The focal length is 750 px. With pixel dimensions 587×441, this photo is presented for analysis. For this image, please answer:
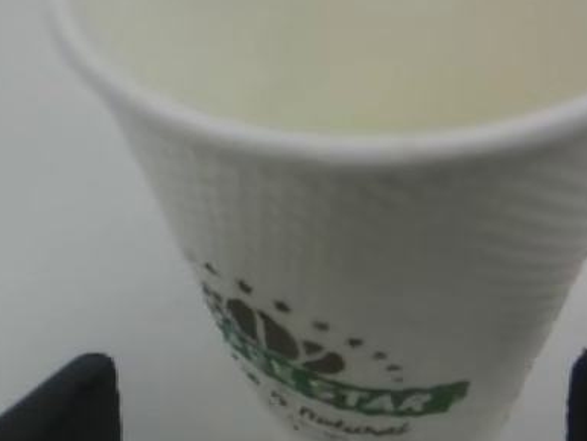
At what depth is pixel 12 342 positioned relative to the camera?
197 mm

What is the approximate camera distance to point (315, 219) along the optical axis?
0.261ft

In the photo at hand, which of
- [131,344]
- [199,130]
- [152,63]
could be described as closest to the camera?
[199,130]

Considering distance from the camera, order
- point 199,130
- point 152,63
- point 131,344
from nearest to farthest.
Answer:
1. point 199,130
2. point 152,63
3. point 131,344

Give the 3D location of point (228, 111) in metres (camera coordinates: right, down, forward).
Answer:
(-0.011, -0.019, 0.128)

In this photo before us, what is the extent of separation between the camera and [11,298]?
0.208 m

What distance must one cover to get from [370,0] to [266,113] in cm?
2.8

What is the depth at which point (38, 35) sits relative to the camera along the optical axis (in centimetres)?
30.2

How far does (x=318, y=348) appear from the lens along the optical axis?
4.15 inches

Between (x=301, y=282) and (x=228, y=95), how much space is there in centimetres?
4.8

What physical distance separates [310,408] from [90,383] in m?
0.040

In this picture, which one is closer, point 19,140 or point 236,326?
point 236,326

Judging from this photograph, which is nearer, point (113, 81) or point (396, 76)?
point (113, 81)

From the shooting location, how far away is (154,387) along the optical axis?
0.606ft

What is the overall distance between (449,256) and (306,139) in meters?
0.024

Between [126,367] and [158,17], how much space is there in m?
0.105

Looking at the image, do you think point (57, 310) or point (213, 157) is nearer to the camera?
point (213, 157)

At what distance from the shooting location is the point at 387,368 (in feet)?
0.350

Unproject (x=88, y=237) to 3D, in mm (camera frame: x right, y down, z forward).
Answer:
(-59, 5, 222)

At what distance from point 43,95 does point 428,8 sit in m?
0.179

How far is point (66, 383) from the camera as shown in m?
0.099

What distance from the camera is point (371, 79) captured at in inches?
5.72

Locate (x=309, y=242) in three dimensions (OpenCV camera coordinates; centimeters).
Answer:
(0.2, 0.2, 8.4)
